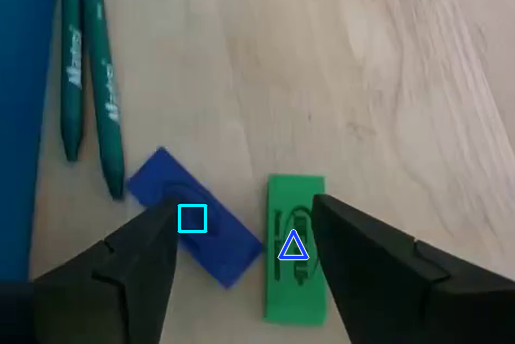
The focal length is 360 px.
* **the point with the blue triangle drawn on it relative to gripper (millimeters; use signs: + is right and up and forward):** 15, -12, -1
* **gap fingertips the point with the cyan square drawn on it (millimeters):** 17
